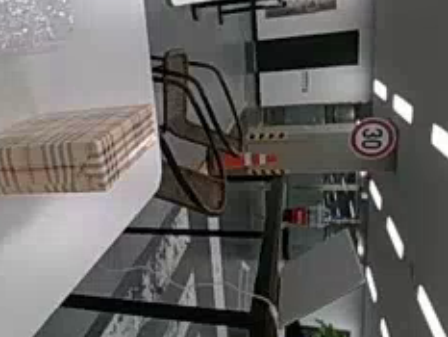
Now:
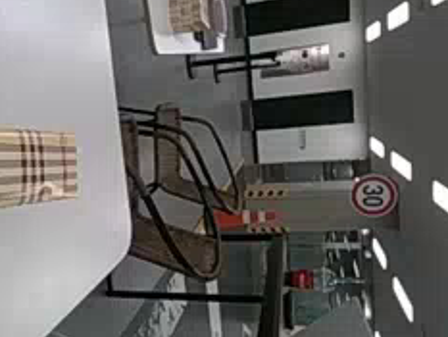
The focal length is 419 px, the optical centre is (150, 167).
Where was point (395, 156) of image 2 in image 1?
[397, 99]
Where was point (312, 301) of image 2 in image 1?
[307, 239]
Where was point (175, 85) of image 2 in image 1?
[180, 28]
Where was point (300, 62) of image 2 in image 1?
[307, 1]
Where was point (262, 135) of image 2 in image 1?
[265, 78]
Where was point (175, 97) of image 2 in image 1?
[182, 41]
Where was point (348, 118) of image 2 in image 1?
[353, 60]
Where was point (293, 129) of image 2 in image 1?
[295, 72]
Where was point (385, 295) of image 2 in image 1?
[378, 233]
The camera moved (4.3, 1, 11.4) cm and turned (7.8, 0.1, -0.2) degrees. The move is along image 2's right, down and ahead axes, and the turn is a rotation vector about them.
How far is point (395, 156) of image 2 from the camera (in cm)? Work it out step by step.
In image 1: (397, 99)
Lens distortion: small
Corrected for the turn = (397, 99) rotated by (-7.8, -0.1, 0.2) degrees = (393, 158)
Parallax in x = 393 - 395 = -2 px, too small to triangulate
Depth by eye ≈ 713.8 cm
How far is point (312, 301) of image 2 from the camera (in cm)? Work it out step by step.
In image 1: (307, 239)
Lens distortion: small
Corrected for the turn = (307, 239) rotated by (-7.8, -0.1, 0.2) degrees = (311, 300)
Parallax in x = 311 - 312 = -1 px, too small to triangulate
Depth by eye ≈ 915.2 cm
